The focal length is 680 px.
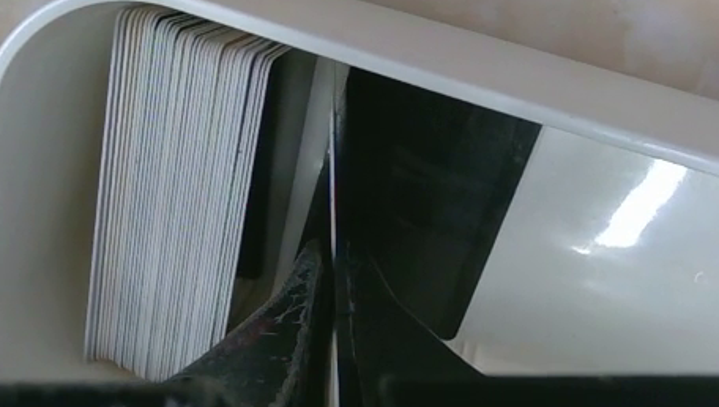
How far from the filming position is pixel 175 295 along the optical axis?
0.508ft

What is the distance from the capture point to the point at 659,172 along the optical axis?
18.7 cm

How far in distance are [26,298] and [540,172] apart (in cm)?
13.3

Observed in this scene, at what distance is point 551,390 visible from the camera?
0.034 metres

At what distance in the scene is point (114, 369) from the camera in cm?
16.5

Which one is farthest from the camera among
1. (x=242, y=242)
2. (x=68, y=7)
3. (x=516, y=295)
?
(x=516, y=295)

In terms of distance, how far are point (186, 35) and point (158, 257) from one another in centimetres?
5.0

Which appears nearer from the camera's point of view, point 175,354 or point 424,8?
point 175,354

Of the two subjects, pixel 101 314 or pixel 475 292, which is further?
pixel 475 292

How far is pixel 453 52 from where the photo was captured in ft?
0.445

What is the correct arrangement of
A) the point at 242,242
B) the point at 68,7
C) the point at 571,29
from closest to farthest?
the point at 68,7 < the point at 242,242 < the point at 571,29

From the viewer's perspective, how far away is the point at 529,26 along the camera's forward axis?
17.9 centimetres

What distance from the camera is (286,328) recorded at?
3.74 inches

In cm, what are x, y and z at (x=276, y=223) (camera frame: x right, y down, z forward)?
(-2.2, 0.5, 17.9)

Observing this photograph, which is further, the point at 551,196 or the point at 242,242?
the point at 551,196

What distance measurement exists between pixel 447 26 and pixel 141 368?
0.378 ft

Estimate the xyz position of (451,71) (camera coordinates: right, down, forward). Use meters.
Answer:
(0.016, -0.023, 0.116)

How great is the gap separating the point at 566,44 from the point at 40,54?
0.128 m

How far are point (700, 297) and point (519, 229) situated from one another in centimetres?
5.7

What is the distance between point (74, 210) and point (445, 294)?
107 mm

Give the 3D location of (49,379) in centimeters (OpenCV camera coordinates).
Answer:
(-6.9, 3.9, 15.4)

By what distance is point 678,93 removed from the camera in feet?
0.561

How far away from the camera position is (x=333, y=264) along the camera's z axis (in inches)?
4.99
